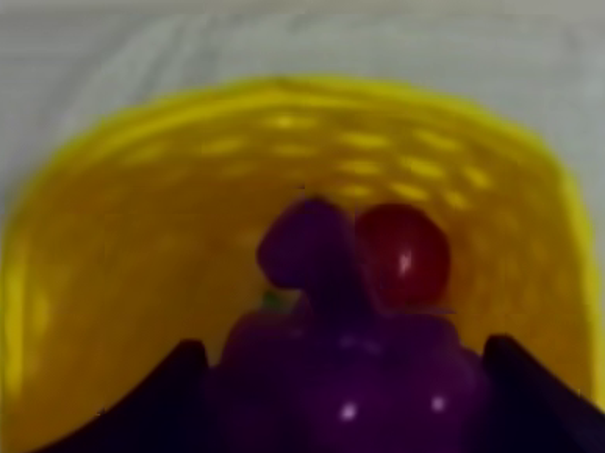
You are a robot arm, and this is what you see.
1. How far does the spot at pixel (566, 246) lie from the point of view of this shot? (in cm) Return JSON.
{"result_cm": 18.7}
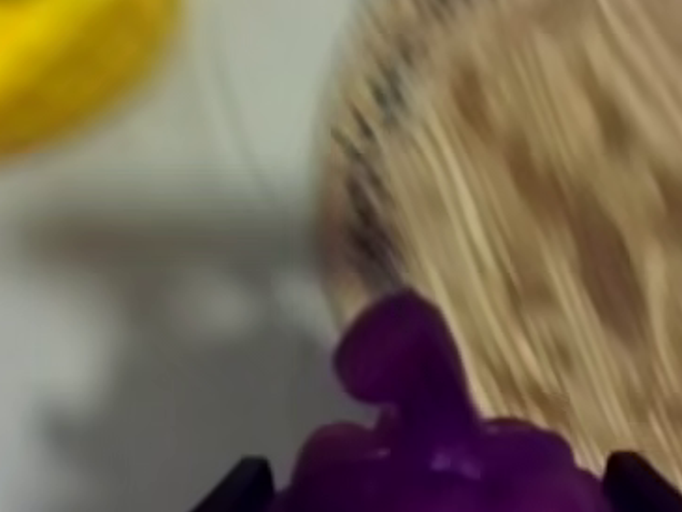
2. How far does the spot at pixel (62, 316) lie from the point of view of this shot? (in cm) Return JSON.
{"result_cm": 35.5}
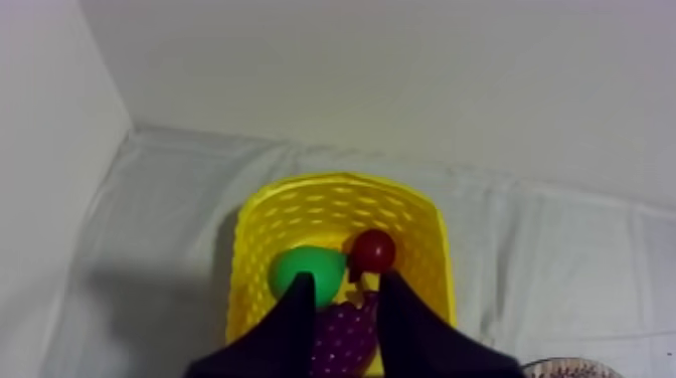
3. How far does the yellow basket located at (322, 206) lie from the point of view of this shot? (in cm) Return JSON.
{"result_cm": 42.2}
